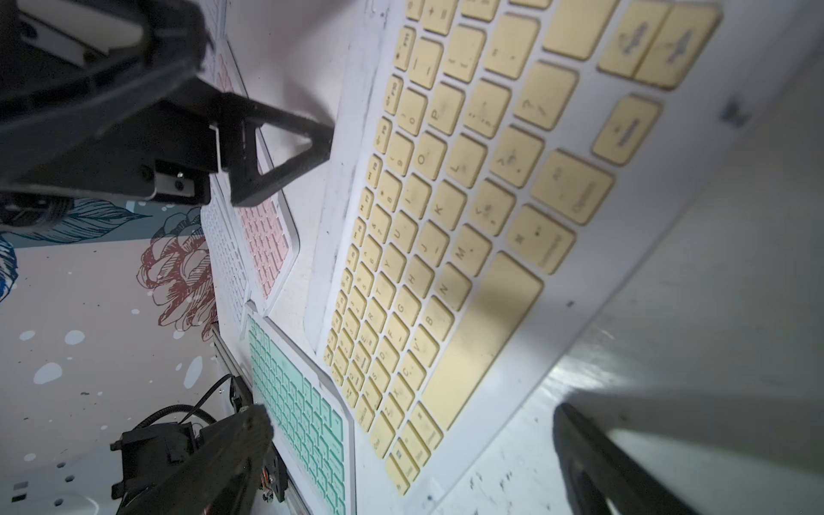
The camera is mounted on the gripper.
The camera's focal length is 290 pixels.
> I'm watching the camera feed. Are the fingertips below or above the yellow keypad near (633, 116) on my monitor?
Below.
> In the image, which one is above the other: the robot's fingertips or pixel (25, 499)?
The robot's fingertips.
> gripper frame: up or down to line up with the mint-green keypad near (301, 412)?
Down.
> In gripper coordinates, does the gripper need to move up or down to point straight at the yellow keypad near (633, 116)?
Up.
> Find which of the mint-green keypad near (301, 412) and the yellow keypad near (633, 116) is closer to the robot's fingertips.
The yellow keypad.
